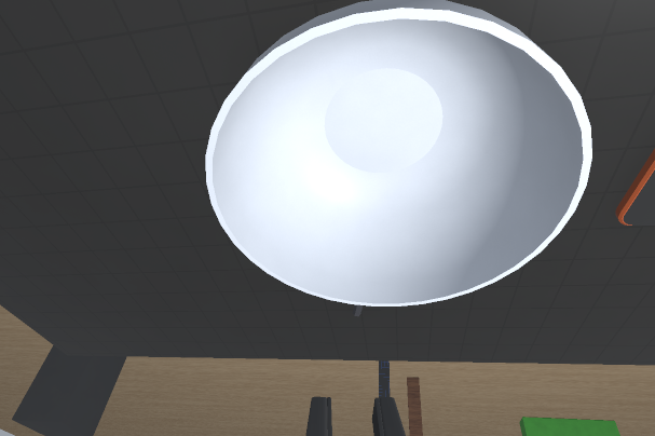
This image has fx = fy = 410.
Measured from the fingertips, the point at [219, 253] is 24.0 cm away.
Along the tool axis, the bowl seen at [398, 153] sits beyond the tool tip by 16.2 cm.
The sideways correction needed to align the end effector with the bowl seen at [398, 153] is 3.8 cm to the right.
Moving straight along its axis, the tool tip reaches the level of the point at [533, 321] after 19.2 cm.
